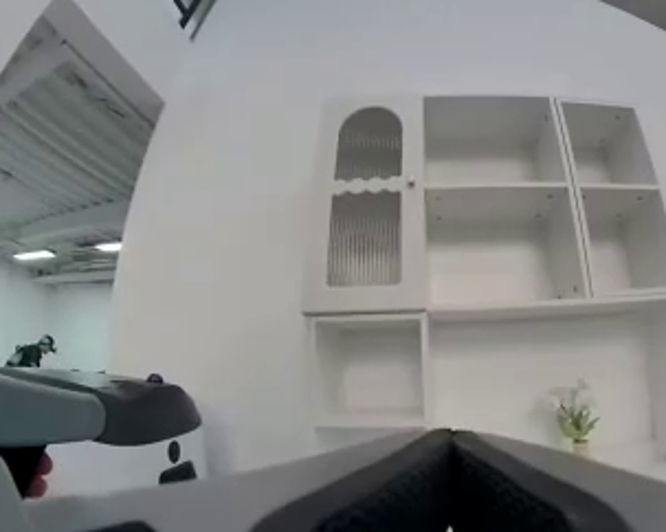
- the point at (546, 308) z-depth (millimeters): 689
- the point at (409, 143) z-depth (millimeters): 872
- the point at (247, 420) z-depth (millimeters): 1057
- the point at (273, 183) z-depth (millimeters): 1289
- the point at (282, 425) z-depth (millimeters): 1014
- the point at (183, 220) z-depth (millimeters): 1390
